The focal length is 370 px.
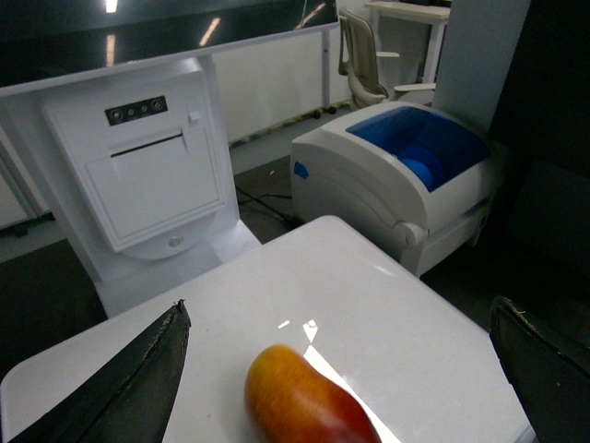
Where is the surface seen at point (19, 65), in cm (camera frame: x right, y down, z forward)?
(-17.4, -10.1, 22.6)

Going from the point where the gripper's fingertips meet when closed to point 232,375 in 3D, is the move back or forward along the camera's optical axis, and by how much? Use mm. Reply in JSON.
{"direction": "forward", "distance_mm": 196}

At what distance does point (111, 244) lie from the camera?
1.128 ft

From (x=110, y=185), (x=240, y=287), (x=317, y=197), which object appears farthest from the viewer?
(x=317, y=197)

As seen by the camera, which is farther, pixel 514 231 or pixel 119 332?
pixel 514 231

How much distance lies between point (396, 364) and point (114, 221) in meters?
0.278

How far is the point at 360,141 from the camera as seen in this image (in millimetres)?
426

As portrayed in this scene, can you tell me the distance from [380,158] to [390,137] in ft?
0.193

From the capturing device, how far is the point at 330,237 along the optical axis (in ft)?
1.390

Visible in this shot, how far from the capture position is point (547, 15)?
338mm

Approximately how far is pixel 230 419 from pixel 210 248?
22.1 centimetres

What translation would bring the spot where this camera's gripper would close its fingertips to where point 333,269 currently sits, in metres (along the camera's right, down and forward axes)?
(0.022, 0.019, 0.287)

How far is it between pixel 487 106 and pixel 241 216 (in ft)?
1.225

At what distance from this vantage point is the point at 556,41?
1.113 ft

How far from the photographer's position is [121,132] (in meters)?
0.301

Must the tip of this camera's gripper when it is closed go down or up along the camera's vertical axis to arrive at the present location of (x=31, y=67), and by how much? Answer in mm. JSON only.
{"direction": "up", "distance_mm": 124}

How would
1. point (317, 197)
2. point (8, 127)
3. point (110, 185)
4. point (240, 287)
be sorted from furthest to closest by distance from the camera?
1. point (317, 197)
2. point (240, 287)
3. point (110, 185)
4. point (8, 127)

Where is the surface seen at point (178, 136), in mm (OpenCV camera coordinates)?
(-113, -84, 332)

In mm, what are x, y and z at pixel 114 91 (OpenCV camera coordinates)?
(-146, -107, 285)

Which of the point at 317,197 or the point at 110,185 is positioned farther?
the point at 317,197

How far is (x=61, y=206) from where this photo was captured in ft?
1.024

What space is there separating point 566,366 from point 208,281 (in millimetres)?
337

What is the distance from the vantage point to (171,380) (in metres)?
0.089

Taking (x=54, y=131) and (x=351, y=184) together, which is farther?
(x=351, y=184)

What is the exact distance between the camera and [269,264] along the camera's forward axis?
0.394 m

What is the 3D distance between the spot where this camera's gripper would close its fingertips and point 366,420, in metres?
0.165
